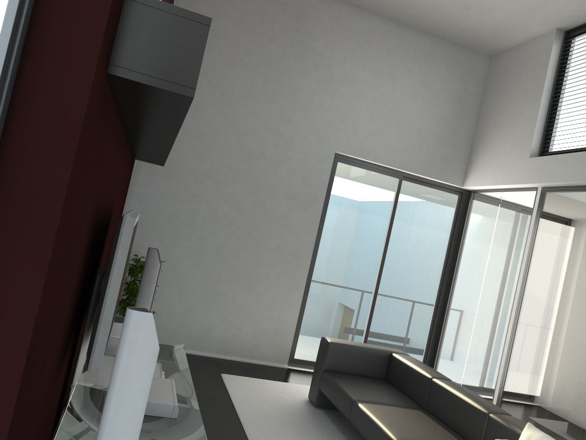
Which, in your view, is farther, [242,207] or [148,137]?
[242,207]

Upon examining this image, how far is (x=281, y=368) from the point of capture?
6056mm

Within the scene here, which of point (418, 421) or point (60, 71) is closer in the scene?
point (60, 71)

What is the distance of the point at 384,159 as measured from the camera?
6418mm

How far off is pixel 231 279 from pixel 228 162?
4.46 feet

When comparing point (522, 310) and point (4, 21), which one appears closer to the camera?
point (4, 21)

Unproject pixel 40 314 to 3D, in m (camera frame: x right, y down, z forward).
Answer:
(-0.78, 0.29, 1.56)

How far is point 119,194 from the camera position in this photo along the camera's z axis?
4.14 m

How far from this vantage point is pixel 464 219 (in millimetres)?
6799

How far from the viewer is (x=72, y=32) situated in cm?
149

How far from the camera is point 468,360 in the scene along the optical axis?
6.10 m

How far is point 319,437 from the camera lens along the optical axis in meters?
4.16

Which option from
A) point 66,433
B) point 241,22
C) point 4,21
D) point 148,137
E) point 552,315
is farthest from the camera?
point 241,22

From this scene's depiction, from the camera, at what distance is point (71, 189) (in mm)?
1594

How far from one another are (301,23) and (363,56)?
87cm

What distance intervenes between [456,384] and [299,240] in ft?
8.39

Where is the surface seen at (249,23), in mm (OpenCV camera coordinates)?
(-502, -2276, 5892)

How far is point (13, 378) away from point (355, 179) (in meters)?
5.29

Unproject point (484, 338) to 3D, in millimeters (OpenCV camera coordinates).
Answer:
(2240, 1379, 5922)

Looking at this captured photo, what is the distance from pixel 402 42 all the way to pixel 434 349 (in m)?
4.02

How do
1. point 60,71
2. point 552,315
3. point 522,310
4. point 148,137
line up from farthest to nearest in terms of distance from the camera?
point 522,310, point 552,315, point 148,137, point 60,71

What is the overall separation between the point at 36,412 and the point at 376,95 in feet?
17.5

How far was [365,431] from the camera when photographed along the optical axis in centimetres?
381
